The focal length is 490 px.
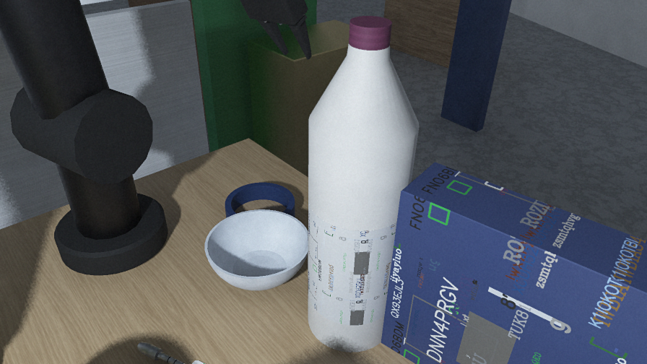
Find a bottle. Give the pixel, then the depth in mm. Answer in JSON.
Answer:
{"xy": [357, 188], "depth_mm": 378}

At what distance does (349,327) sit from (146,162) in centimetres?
61.6

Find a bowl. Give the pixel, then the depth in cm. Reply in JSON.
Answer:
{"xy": [257, 248], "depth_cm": 60.2}

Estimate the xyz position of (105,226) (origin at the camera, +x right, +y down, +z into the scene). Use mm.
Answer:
(-247, 50, 558)

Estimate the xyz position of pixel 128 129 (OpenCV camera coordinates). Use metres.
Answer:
(-0.203, -0.055, 0.513)

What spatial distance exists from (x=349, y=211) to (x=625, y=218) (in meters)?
1.95

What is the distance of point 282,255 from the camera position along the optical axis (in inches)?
23.34

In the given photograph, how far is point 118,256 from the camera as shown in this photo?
55.4cm

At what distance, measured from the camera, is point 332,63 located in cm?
184.2

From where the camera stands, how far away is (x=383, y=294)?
1.491ft

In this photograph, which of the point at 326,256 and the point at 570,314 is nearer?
the point at 570,314

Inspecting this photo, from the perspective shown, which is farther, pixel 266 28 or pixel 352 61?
pixel 266 28

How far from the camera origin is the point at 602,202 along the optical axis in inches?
80.04

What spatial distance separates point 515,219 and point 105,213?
16.82 inches

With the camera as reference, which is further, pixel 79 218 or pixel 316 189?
pixel 79 218

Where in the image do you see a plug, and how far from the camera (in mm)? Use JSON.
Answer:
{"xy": [156, 353], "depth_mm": 469}

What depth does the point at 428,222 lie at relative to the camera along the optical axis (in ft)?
1.27

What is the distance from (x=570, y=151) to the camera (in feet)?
7.82

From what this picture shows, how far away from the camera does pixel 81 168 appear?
479 mm

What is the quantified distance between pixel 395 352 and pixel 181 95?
641 millimetres
